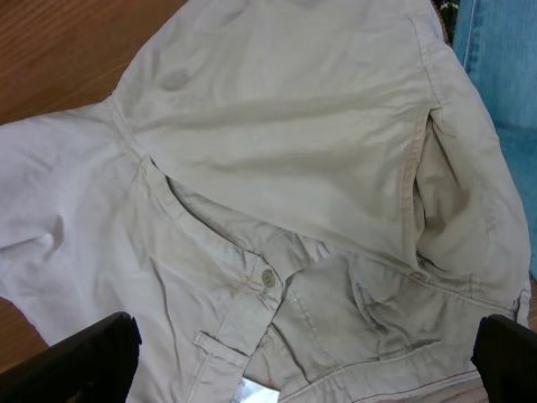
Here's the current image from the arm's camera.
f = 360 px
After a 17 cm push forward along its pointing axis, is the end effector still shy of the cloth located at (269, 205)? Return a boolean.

True

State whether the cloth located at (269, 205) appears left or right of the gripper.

left

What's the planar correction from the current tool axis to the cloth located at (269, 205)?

3.8 cm to the left, 8.1 cm down

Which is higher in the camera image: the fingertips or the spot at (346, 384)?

The fingertips

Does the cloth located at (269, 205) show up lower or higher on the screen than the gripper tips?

Higher

